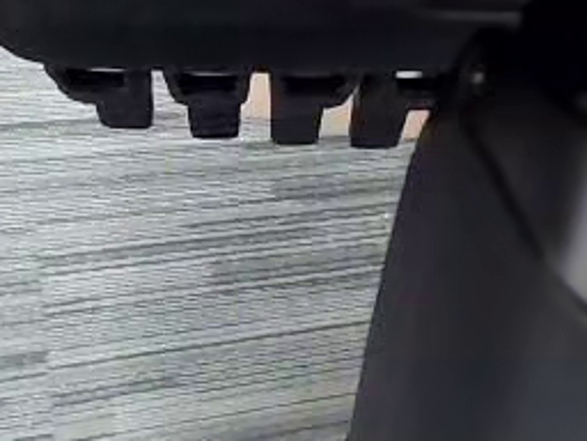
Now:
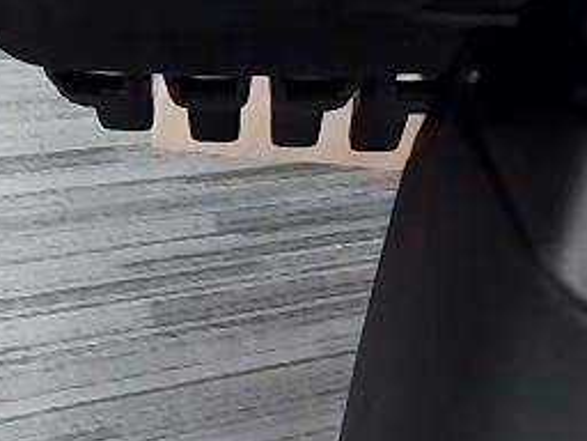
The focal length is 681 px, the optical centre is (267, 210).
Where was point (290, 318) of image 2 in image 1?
[344, 281]
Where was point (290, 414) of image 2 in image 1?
[339, 373]
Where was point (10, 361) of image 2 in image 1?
[81, 310]
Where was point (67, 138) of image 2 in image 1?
hidden
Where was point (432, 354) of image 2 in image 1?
on the gripper
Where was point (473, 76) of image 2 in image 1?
on the gripper
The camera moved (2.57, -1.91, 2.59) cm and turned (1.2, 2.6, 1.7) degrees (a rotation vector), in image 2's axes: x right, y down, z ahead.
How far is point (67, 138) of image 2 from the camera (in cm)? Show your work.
Same point in image 1: hidden, so can't triangulate
Estimated depth: about 63.3 cm
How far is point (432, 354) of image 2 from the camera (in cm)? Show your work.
Same point in image 1: it moves with the camera, so can't triangulate
Estimated depth: about 5.7 cm
